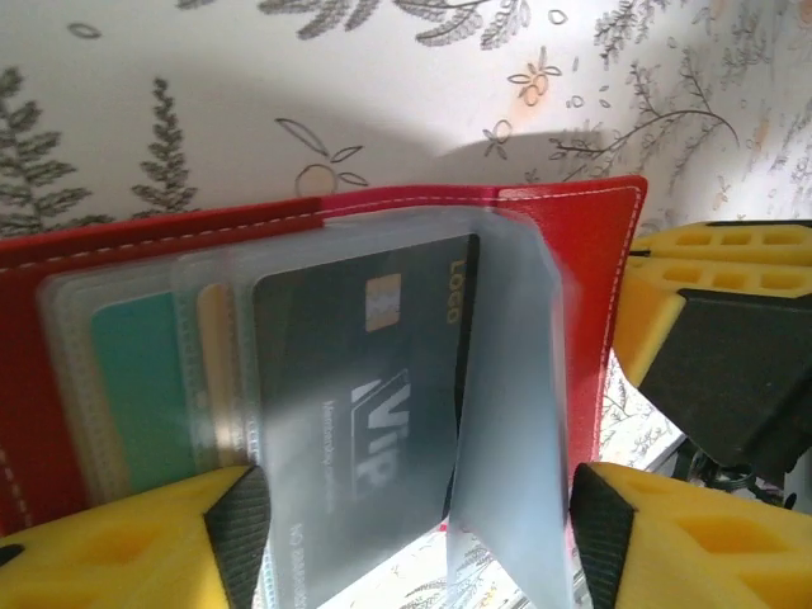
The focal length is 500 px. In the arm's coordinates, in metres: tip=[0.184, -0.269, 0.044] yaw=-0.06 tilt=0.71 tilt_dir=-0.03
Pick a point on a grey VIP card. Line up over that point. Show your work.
Grey VIP card: at (362, 336)
Going straight down, the gripper lands at: (352, 429)
Offset right in the image ≈ 0.005 m
Offset up in the image ≈ 0.022 m
Image right, in the arm's axes = (cos(yaw), sin(yaw)) = (cos(-0.06), sin(-0.06)) = (0.998, -0.060)
Image up, in the arm's axes = (-sin(yaw), cos(yaw)) = (0.060, 0.998)
Move = offset right * image right + offset up * image up = 0.005 * (0.998, -0.060) + 0.022 * (0.060, 0.998) = (0.006, 0.022) m
New position = tip + move = (0.184, -0.269) + (0.006, 0.022) = (0.190, -0.247) m
Distance to move = sqrt(0.006^2 + 0.022^2) = 0.023 m
Lined up already (within 0.02 m)? 0.023 >= 0.02, so no
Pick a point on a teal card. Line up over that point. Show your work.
Teal card: at (133, 335)
Going straight down, the gripper lands at: (352, 429)
Offset right in the image ≈ -0.035 m
Offset up in the image ≈ 0.036 m
Image right, in the arm's axes = (cos(yaw), sin(yaw)) = (cos(-0.06), sin(-0.06)) = (0.998, -0.060)
Image up, in the arm's axes = (-sin(yaw), cos(yaw)) = (0.060, 0.998)
Move = offset right * image right + offset up * image up = -0.035 * (0.998, -0.060) + 0.036 * (0.060, 0.998) = (-0.033, 0.038) m
New position = tip + move = (0.184, -0.269) + (-0.033, 0.038) = (0.151, -0.231) m
Distance to move = sqrt((-0.033)^2 + 0.038^2) = 0.050 m
Lined up already (within 0.02 m)? 0.050 >= 0.02, so no
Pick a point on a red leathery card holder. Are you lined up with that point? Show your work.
Red leathery card holder: at (585, 218)
Going straight down, the gripper lands at: (352, 429)
Offset right in the image ≈ 0.074 m
Offset up in the image ≈ 0.036 m
Image right, in the arm's axes = (cos(yaw), sin(yaw)) = (cos(-0.06), sin(-0.06)) = (0.998, -0.060)
Image up, in the arm's axes = (-sin(yaw), cos(yaw)) = (0.060, 0.998)
Move = offset right * image right + offset up * image up = 0.074 * (0.998, -0.060) + 0.036 * (0.060, 0.998) = (0.076, 0.031) m
New position = tip + move = (0.184, -0.269) + (0.076, 0.031) = (0.260, -0.238) m
Distance to move = sqrt(0.076^2 + 0.031^2) = 0.082 m
Lined up (within 0.02 m)? 0.082 >= 0.02, so no
